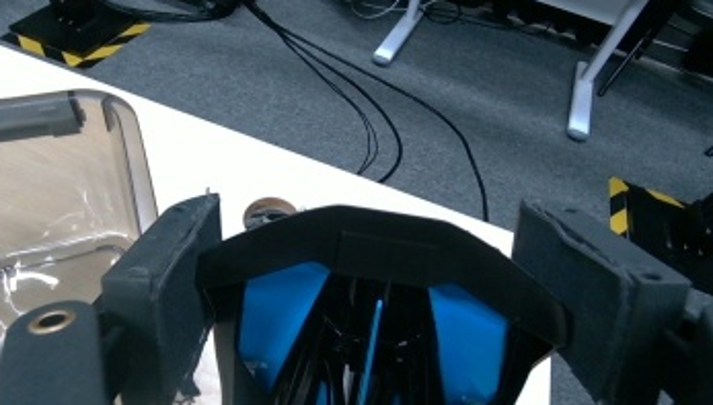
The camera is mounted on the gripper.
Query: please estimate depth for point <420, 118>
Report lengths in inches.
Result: 58.7 in.
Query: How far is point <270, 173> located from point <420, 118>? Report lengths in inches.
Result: 44.8 in.
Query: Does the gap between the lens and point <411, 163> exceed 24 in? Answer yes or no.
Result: Yes.
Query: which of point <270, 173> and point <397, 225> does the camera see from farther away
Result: Point <270, 173>.
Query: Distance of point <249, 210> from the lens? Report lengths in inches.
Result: 15.4 in.
